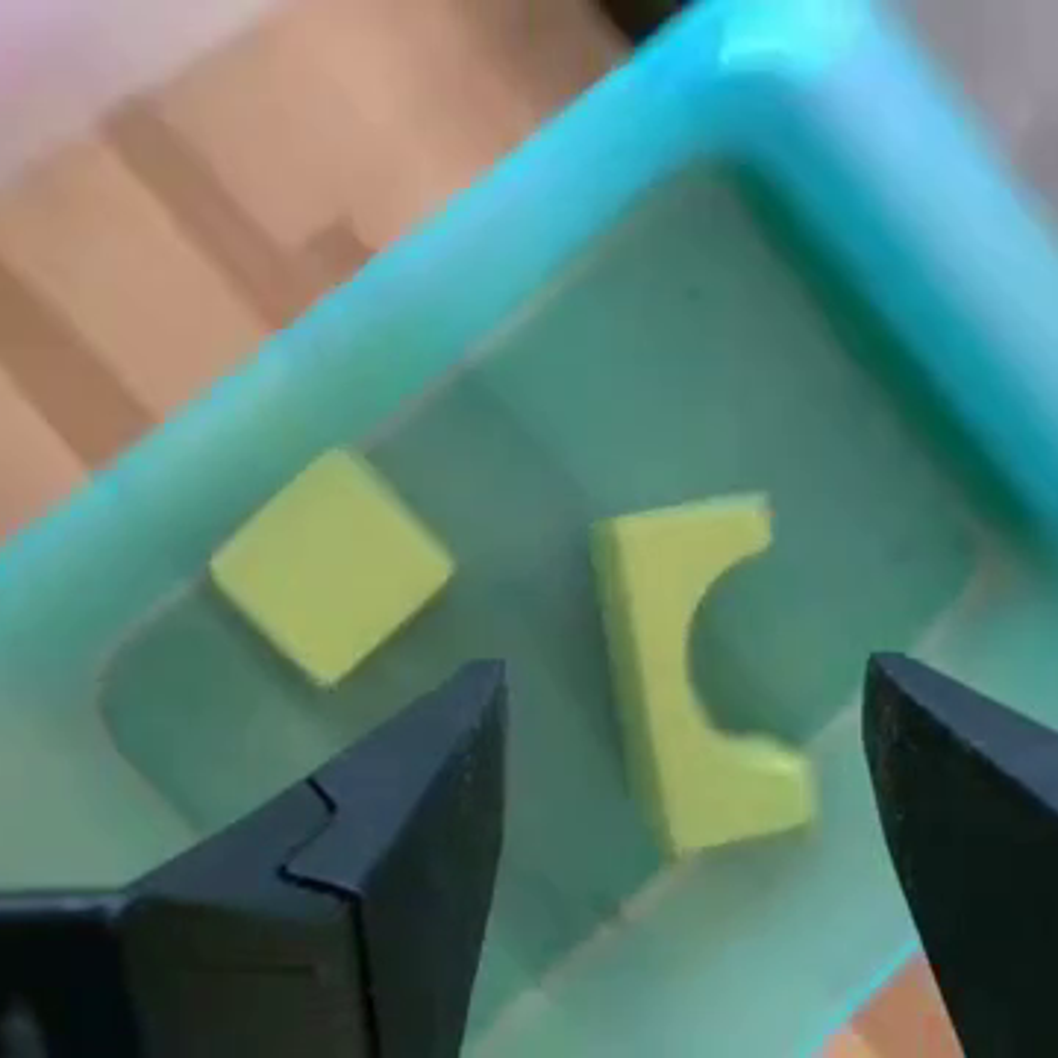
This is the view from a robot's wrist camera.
1. If paper is unrolled rightward across the image from beyond both, which of the yellow-green cube near [330, 565] or the yellow-green arch block near [683, 677] vanishes under it first?
the yellow-green cube
2. Looking through the back of a transparency of this image, is the yellow-green cube near [330, 565] on the right or left of the yellow-green arch block near [683, 677]?
right
